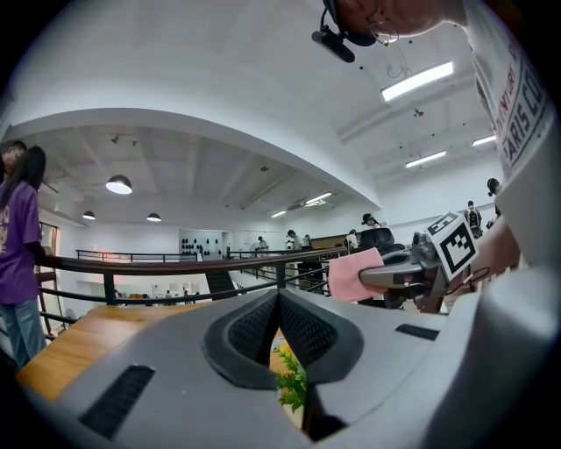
[request] Which sits further from the lens, pixel x=208, y=153 or pixel x=270, y=120? Tell me briefly.
[reply] Pixel x=208, y=153.
[request] Give the depth of pixel x=221, y=265 relative to the camera. Use metres. Tell me briefly.
[reply] 0.82 meters from the camera.
[request] Checking: how far is pixel x=208, y=160 from my camera right now? Use metres. Tell me briefly.
[reply] About 3.06 meters.
[request] Give the depth of pixel x=256, y=125 relative to the camera. Use metres. Tell me briefly.
[reply] Depth: 1.20 meters.
[request] What is the distance between the camera and pixel x=324, y=164? Use metres. Tell me briefly.
[reply] Close to 1.93 meters.
[request] Depth reading at pixel x=219, y=159? Use metres. Tell me briefly.
[reply] Close to 3.07 meters.
